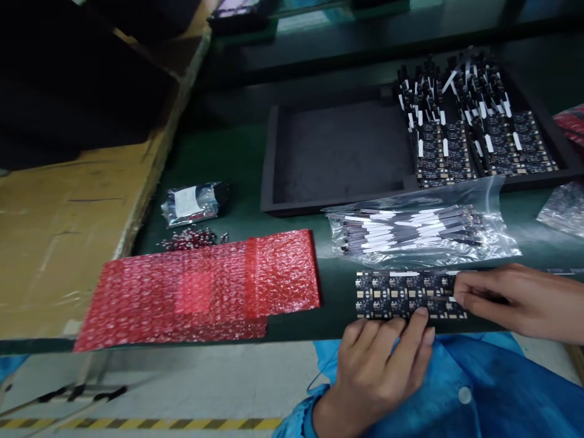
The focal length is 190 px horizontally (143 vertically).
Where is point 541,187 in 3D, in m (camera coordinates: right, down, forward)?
(0.351, -0.064, 0.164)

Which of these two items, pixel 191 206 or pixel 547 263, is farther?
pixel 191 206

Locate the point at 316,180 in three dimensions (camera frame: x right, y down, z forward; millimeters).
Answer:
(37, -82, 315)

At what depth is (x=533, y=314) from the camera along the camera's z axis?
3.59 inches

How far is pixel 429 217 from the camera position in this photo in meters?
0.217

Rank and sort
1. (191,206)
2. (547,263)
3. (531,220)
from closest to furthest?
(547,263), (531,220), (191,206)

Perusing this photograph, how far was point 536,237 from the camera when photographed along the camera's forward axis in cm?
14.6

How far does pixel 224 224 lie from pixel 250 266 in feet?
0.387

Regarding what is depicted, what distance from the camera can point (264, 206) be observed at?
305mm

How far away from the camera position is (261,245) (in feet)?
1.073

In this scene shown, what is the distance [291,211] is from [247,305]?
180mm

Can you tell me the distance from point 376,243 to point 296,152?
0.825 feet

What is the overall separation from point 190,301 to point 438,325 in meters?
0.346

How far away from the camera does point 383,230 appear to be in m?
0.245

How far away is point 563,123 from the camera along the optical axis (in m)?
0.138

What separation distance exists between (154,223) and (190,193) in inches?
4.71

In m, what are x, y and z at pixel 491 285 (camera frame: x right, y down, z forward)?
(0.174, 0.084, 0.121)

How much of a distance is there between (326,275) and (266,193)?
0.587 ft

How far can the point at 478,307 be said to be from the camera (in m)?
0.129

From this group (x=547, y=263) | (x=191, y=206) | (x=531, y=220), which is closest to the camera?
(x=547, y=263)

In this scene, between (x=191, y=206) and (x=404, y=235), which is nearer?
(x=404, y=235)

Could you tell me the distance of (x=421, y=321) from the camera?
0.170 m

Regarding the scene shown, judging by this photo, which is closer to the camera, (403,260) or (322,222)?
(403,260)
